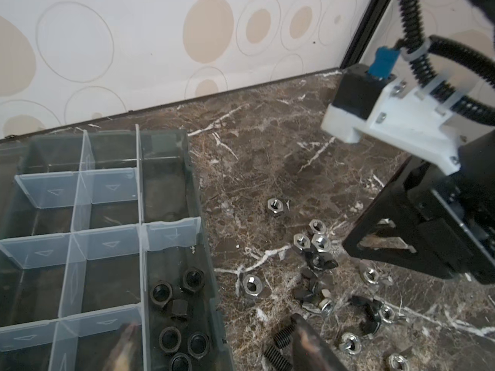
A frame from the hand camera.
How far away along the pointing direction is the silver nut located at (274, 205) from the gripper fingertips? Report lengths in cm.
24.7 cm along the approach axis.
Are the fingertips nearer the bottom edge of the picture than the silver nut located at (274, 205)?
Yes.
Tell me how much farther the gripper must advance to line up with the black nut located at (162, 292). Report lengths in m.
About 0.131 m, forward only.
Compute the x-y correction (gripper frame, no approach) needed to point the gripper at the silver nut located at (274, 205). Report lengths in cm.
You'd move 8.4 cm right and 8.9 cm down.
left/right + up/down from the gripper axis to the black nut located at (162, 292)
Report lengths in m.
It's 0.054 m left and 0.120 m down in the gripper's frame.
